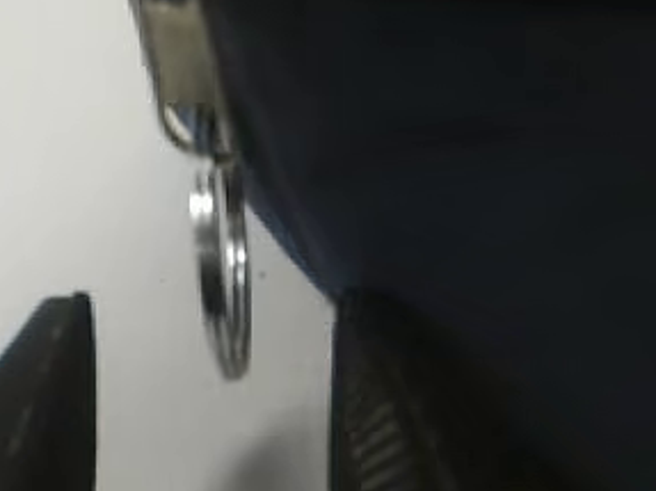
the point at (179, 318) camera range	7.4 in
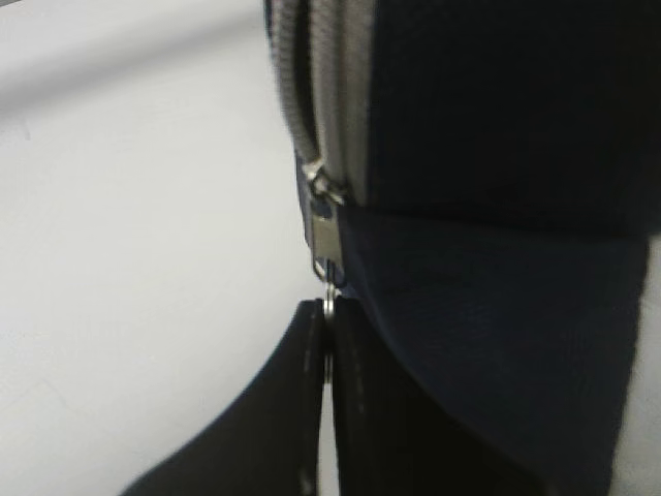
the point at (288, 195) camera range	10.2 in
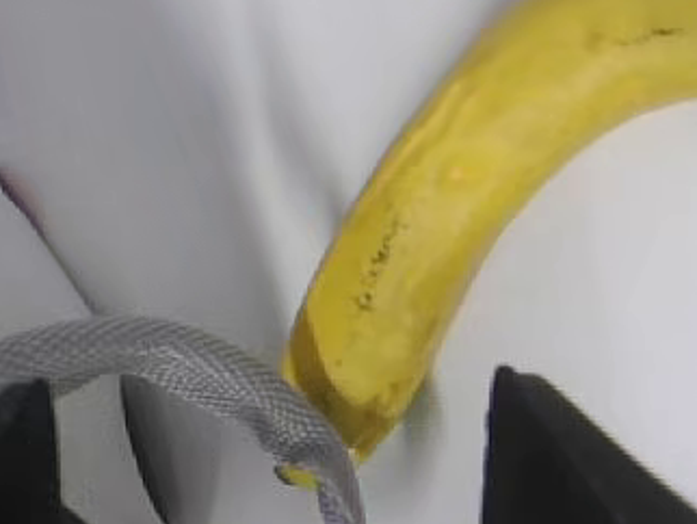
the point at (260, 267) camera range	12.5 in
